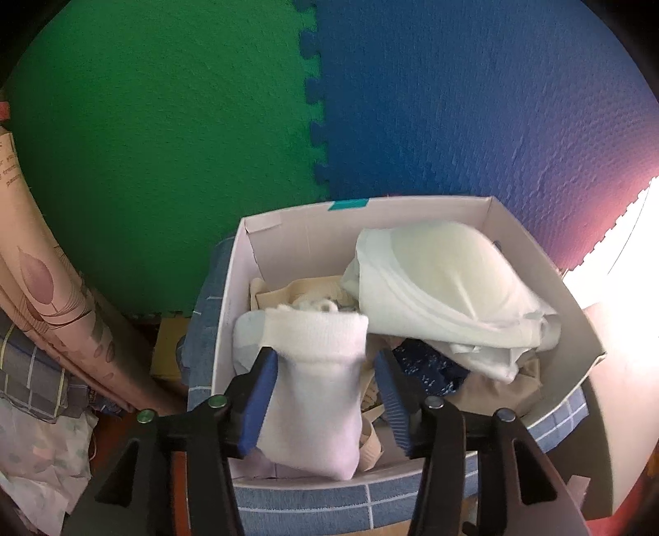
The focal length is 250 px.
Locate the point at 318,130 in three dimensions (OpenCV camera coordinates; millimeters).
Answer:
(-11, -224, 323)

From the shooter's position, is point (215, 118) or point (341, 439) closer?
point (341, 439)

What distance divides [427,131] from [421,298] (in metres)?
0.32

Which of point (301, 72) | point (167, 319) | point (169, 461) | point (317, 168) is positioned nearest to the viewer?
point (169, 461)

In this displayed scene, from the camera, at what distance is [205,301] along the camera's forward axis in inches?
11.83

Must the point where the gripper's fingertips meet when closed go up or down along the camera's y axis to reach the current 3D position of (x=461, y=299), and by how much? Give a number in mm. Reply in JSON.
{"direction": "up", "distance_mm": 25}

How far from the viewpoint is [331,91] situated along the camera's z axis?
0.892ft

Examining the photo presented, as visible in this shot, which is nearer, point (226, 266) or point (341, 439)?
point (341, 439)

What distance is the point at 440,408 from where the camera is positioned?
2.62 inches

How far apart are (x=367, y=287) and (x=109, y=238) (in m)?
0.57

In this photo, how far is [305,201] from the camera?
0.43 m

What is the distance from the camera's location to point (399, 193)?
0.42 meters

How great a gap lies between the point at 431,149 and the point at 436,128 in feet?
0.13

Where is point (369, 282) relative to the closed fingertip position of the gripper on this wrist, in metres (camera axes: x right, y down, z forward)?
(0.026, -0.035, 0.019)

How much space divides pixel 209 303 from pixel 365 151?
31.7cm

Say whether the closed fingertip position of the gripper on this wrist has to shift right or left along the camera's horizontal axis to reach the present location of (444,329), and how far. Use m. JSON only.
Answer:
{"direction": "right", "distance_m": 0.066}

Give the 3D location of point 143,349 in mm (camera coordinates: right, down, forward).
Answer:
(-488, 179, 535)

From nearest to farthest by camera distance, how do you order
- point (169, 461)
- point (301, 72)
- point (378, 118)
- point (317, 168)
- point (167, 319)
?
1. point (169, 461)
2. point (301, 72)
3. point (378, 118)
4. point (317, 168)
5. point (167, 319)

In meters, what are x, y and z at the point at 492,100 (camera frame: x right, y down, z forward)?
(0.262, -0.286, 0.251)

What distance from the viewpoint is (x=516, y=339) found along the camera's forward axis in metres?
0.12

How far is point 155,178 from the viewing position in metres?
0.34

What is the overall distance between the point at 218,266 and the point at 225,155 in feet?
0.57

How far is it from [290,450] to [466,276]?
0.452ft

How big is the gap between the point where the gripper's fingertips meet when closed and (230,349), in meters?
0.06

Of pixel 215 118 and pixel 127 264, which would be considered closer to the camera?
pixel 215 118

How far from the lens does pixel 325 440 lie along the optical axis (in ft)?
0.32

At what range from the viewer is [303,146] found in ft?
1.13
